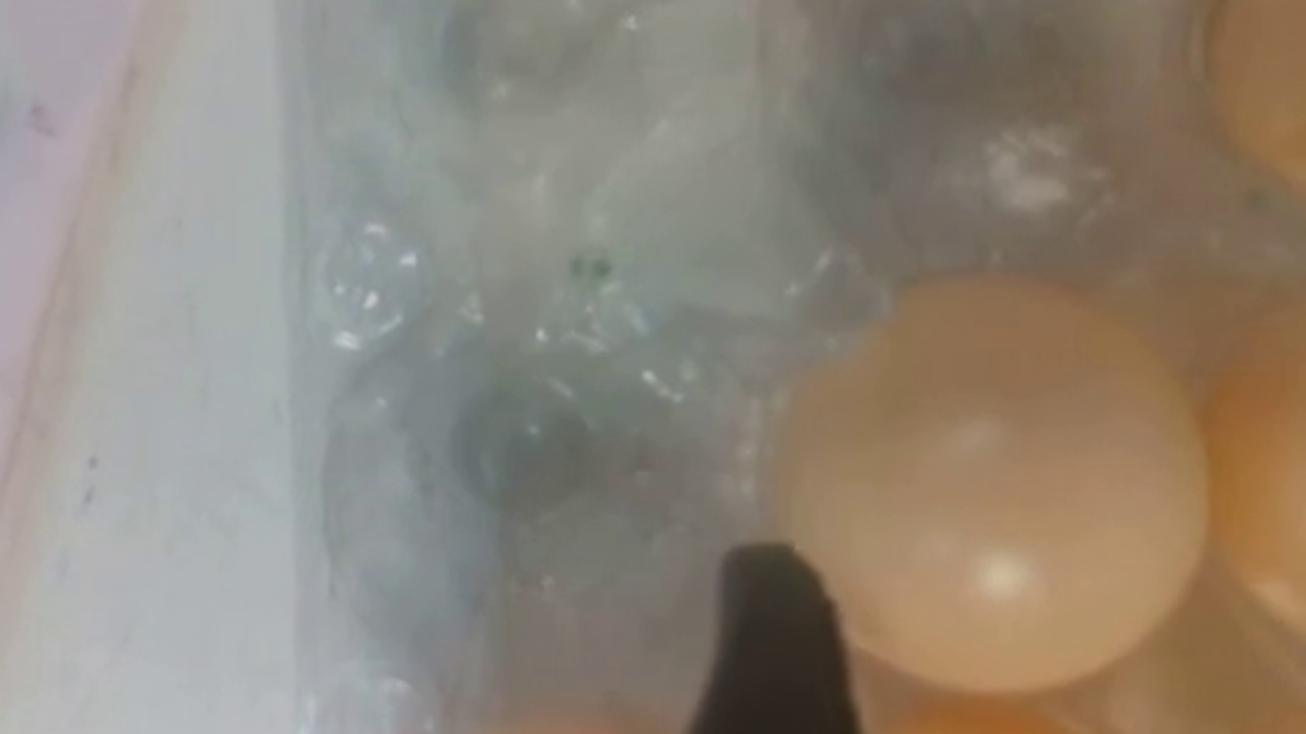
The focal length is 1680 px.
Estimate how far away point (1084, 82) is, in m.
0.19
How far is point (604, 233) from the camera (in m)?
0.20
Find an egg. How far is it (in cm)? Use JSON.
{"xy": [992, 478], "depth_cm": 16.4}
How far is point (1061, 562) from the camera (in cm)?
16.2
